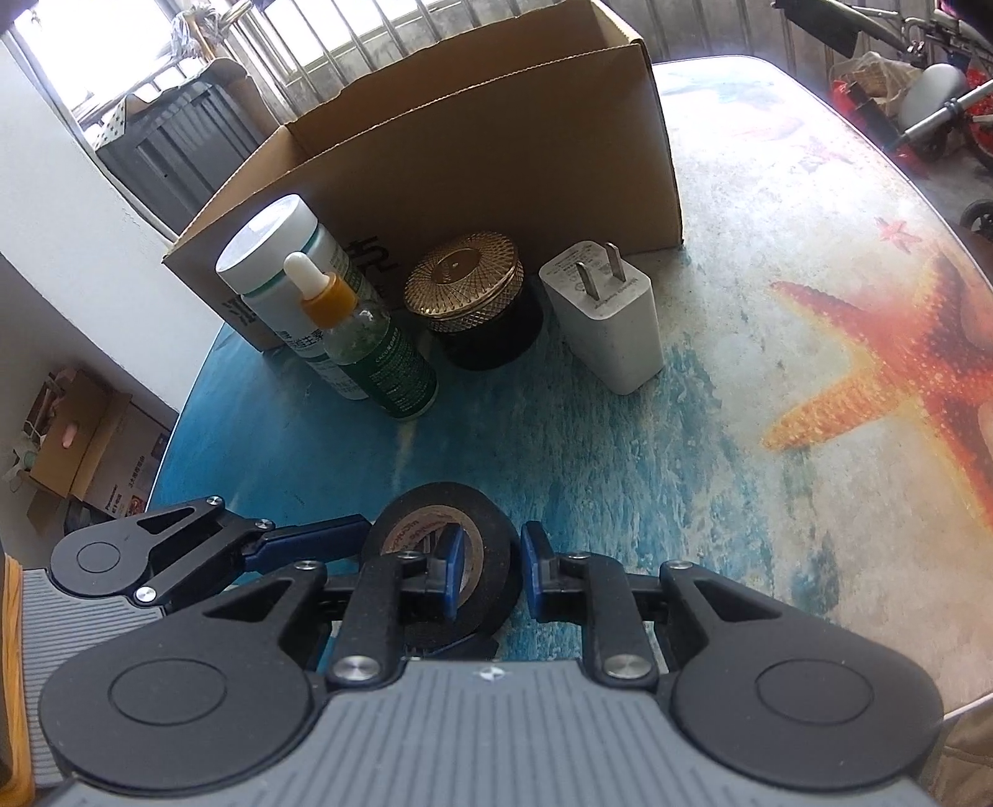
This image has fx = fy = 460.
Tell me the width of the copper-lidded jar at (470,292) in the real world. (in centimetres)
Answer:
4.5 centimeters.
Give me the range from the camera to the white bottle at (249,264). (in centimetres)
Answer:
16.0 centimeters.
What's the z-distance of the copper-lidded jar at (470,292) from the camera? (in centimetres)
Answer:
18.2 centimeters.
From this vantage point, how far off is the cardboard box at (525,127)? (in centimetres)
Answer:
16.1 centimeters.
